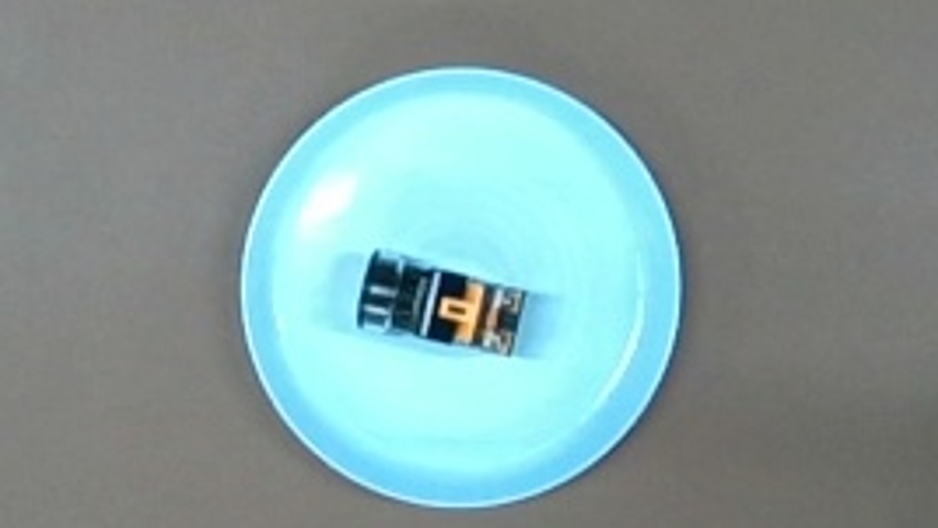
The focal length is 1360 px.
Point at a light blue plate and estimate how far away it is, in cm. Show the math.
Position in the image: (463, 169)
Endpoints: (243, 286), (680, 286)
Size in the image = 680 − 243 = 437 px
Actual size ≈ 18.5 cm
Distance = focal length × actual size / size in the image = 1360 × 18.5 / 437 = 57.6 cm
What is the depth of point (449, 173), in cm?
58.3
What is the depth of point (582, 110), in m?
0.567
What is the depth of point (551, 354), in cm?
58.9
